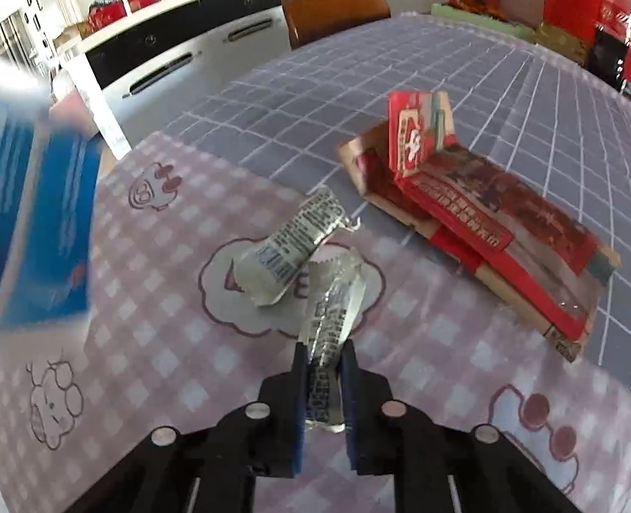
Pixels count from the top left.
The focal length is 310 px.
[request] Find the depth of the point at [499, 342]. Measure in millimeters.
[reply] About 121 mm
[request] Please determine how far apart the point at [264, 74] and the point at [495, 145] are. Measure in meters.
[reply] About 0.278 m
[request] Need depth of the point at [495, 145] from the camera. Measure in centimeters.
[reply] About 20.7 cm
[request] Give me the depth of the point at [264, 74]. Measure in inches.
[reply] About 12.9 in
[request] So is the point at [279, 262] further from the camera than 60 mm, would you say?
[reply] Yes
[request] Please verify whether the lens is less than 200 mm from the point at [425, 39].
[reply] No
